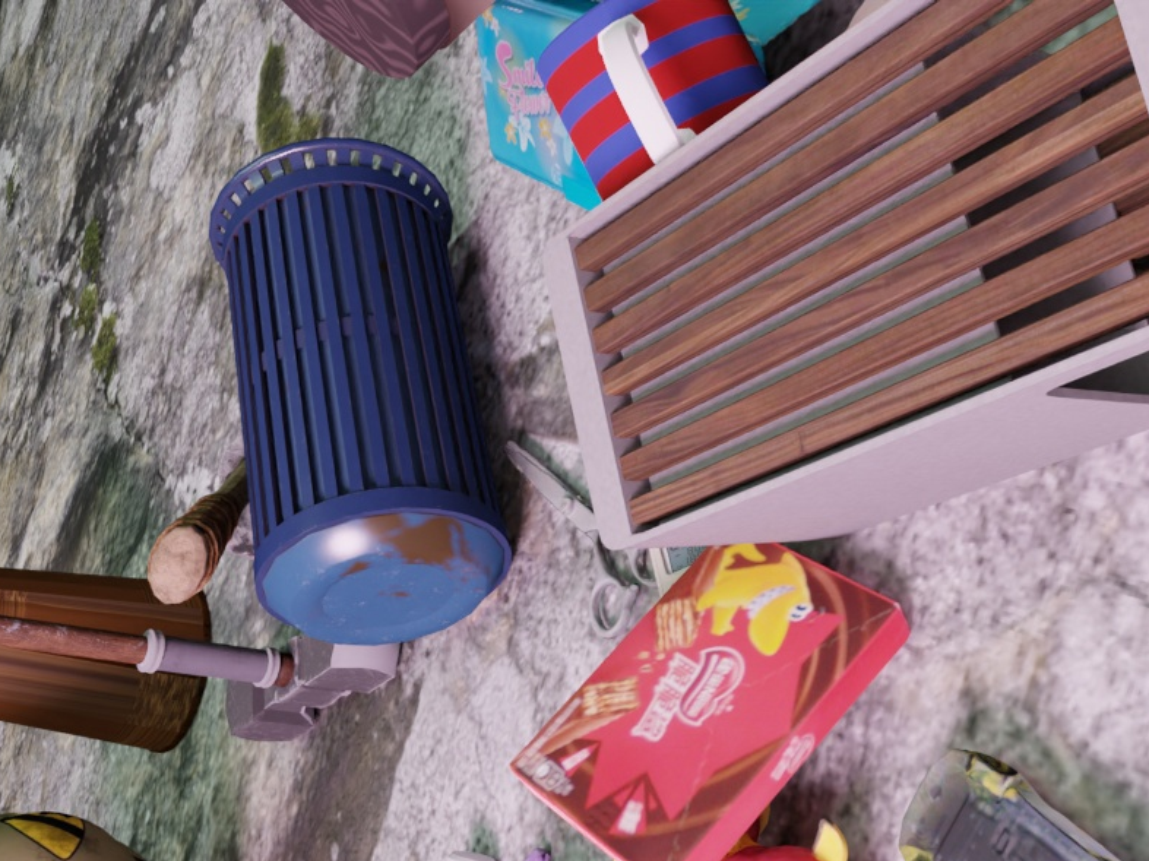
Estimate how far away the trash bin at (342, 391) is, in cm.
72.1
